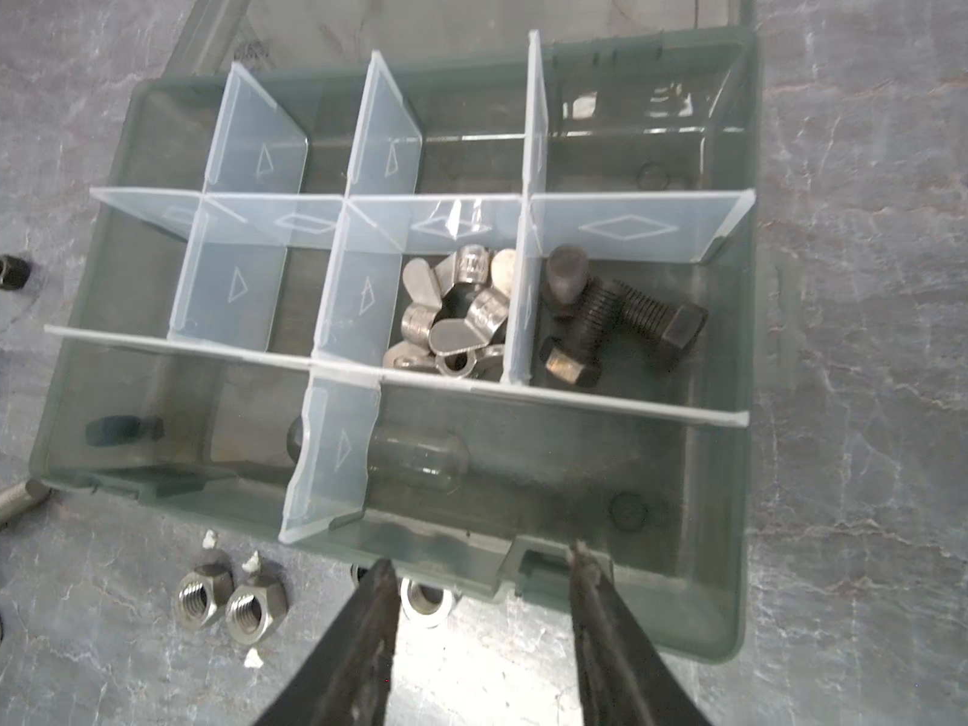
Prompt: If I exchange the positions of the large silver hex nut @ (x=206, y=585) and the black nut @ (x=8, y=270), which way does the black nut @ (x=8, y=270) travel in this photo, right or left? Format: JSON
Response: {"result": "right"}

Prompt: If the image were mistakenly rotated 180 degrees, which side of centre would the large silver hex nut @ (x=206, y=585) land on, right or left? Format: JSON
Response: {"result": "right"}

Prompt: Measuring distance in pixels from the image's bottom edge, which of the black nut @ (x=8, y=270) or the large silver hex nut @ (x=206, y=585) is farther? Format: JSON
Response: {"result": "the black nut"}

